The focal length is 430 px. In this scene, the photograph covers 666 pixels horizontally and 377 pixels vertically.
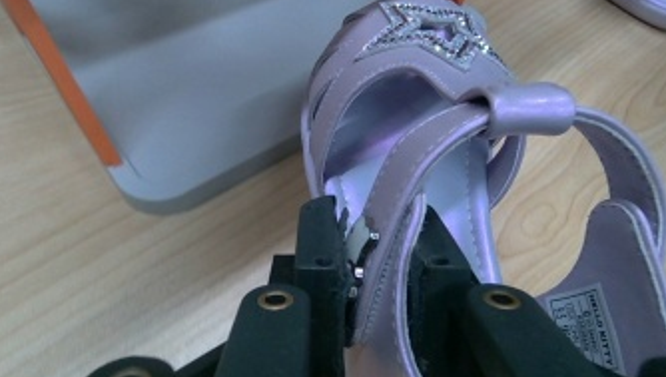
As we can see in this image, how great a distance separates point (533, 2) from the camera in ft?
1.073

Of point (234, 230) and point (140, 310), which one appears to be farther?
point (234, 230)

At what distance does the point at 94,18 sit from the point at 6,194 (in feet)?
0.385

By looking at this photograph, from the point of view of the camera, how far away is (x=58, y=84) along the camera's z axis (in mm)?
171

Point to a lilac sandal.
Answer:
[435, 156]

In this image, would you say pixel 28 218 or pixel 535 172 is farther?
pixel 535 172

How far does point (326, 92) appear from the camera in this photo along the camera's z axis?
0.123 m

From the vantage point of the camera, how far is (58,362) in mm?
152

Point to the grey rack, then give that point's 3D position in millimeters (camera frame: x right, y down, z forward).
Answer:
(186, 78), at (-78, -58, 230)

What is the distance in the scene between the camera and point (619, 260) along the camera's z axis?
98 mm

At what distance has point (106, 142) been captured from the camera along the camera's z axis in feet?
0.605

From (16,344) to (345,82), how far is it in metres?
0.153

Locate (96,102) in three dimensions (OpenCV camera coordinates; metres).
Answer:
(-0.117, -0.043, 0.212)

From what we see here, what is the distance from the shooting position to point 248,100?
0.225m

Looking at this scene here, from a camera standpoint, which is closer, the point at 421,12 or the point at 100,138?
the point at 421,12

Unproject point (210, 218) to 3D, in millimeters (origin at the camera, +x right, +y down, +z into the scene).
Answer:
(-55, 14, 193)

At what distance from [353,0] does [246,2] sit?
69 mm

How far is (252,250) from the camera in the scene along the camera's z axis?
18.7 cm

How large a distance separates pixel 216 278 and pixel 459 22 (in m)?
0.130
